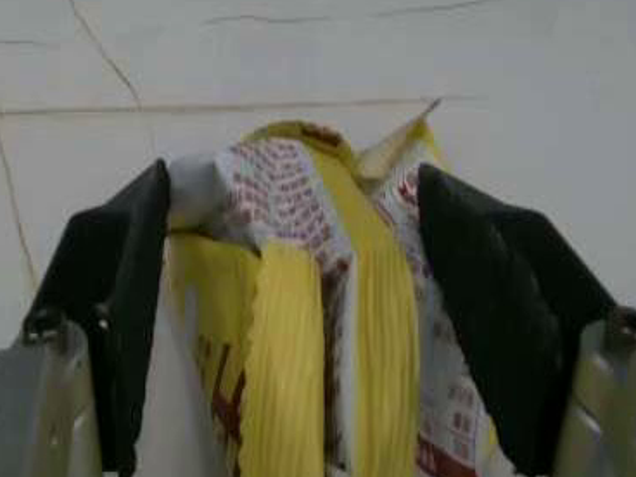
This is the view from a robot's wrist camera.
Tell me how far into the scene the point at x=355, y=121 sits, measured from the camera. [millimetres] 173 mm
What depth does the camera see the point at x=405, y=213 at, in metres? 0.139 m
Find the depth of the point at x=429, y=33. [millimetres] 196 mm
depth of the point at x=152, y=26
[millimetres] 195 mm
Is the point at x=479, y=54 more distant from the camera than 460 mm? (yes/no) No
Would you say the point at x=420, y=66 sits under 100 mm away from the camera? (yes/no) No
